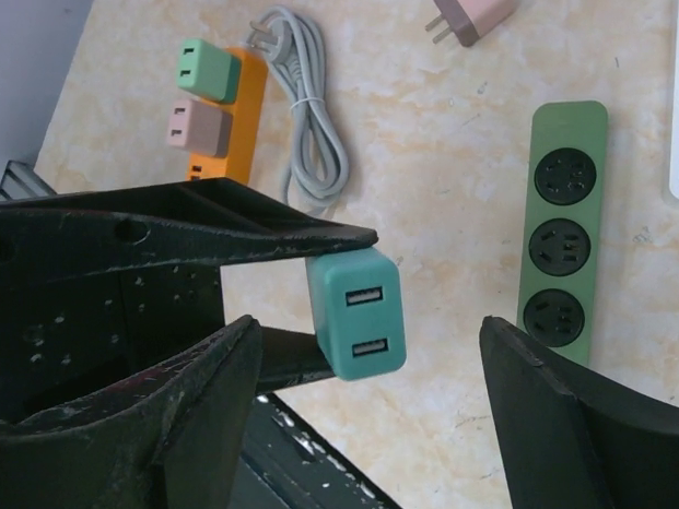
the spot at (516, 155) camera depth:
32.9 centimetres
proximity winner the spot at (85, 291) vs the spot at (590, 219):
The spot at (85, 291)
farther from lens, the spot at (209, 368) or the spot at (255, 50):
The spot at (255, 50)
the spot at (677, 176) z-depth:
25.1 centimetres
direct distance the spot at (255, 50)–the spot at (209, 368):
41.6 centimetres
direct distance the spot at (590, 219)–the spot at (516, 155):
7.7 centimetres
